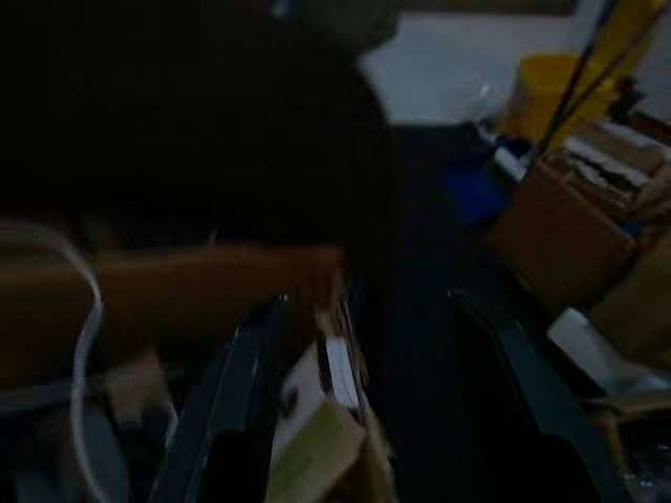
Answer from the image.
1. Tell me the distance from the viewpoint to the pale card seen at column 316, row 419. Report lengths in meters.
0.295 meters
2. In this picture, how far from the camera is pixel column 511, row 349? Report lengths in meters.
0.080 meters
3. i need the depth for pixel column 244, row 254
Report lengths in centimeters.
35.0 centimeters
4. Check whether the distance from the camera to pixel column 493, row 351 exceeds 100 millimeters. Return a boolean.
false
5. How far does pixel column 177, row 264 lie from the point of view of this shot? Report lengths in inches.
13.5 inches
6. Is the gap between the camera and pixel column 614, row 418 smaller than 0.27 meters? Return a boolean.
false
